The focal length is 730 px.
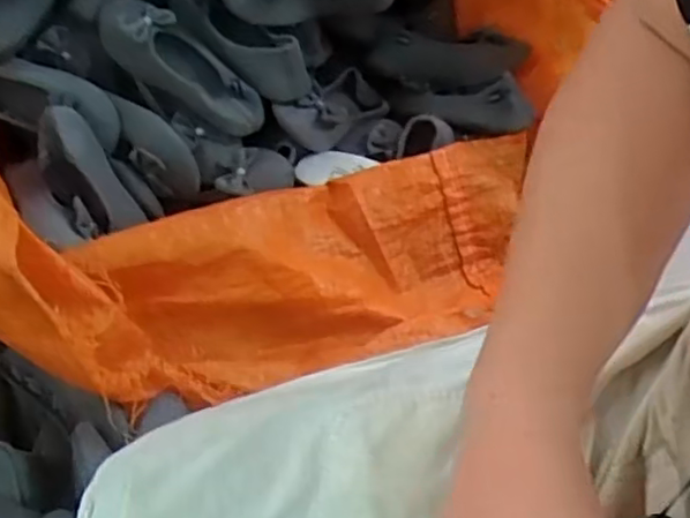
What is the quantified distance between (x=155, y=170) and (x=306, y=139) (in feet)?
0.67

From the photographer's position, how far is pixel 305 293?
83.6cm

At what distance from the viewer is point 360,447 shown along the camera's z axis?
0.37 metres

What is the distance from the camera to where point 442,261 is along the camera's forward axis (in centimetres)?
91.3

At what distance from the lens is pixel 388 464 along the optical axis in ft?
1.19

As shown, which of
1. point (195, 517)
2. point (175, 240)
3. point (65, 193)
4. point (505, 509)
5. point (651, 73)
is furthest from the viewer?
point (65, 193)

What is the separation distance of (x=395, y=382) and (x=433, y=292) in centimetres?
51.3

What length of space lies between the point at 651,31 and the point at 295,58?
69.5 cm

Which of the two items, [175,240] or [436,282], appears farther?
[436,282]

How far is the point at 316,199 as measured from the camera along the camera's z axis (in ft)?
2.93

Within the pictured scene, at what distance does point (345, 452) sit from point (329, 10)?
2.567ft

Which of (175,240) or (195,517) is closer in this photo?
(195,517)

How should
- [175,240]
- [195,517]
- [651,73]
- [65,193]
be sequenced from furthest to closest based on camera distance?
[65,193] → [175,240] → [195,517] → [651,73]

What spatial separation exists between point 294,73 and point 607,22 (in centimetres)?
68.3

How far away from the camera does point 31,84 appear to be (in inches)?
37.67

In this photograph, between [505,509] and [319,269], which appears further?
[319,269]

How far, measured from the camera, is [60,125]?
2.867 ft

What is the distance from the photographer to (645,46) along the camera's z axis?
30.7cm

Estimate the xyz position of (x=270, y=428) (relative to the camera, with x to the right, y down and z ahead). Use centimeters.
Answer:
(-3.9, 8.9, 38.3)

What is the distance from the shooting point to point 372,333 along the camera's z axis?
84.1cm

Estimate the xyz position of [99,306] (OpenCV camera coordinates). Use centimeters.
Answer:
(-26.1, 5.0, 77.4)

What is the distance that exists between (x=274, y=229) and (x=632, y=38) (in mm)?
588

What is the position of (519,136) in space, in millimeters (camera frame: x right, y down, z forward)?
(230, -161, 973)
